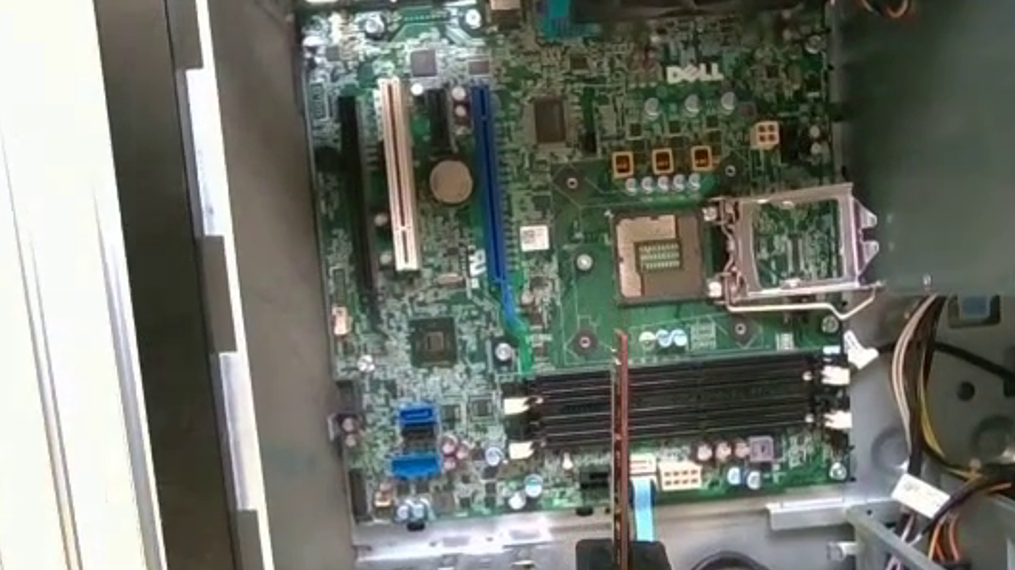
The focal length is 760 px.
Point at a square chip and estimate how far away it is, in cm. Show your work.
Pixel: (657, 248)
Edges: (656, 215), (662, 299)
Apparent size = √((662 - 656)² + (299 - 215)²) = 84 px
Physical size ≈ 4.0 cm
Distance = focal length × physical size / apparent size = 760 × 4.0 / 84 = 36.2 cm
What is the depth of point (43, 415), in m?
0.377
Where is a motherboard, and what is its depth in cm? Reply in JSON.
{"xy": [542, 185], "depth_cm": 35.6}
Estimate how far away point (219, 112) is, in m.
0.205
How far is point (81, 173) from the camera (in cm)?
36.6
